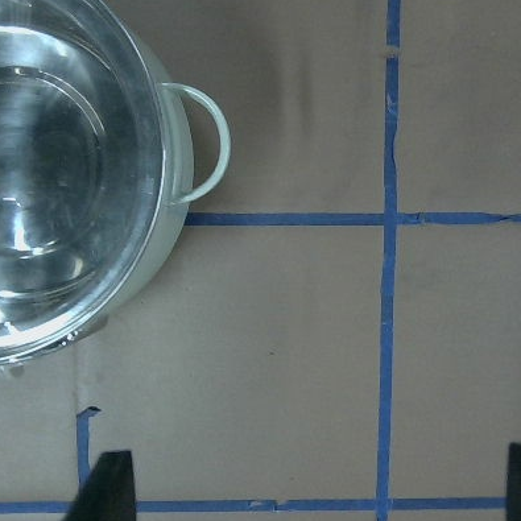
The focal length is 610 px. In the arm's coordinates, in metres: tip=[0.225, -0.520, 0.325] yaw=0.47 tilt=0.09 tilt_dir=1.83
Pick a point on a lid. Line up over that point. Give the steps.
Lid: pixel (44, 187)
Where the gripper would land: (279, 304)
Offset right in the picture ≈ -0.166 m
Offset up in the picture ≈ 0.092 m
Picture right, in the arm's axes = (cos(yaw), sin(yaw)) = (cos(0.47), sin(0.47)) = (0.892, 0.453)
Picture up, in the arm's axes = (-sin(yaw), cos(yaw)) = (-0.453, 0.892)
Move = offset right × picture right + offset up × picture up = -0.166 × (0.892, 0.453) + 0.092 × (-0.453, 0.892) = (-0.190, 0.007) m
New position = tip + move = (0.225, -0.520) + (-0.190, 0.007) = (0.035, -0.513) m
Length of the move = √((-0.190)² + 0.007²) = 0.190 m
Lined up before moving (within 0.02 m)? 0.190 ≥ 0.02, so no
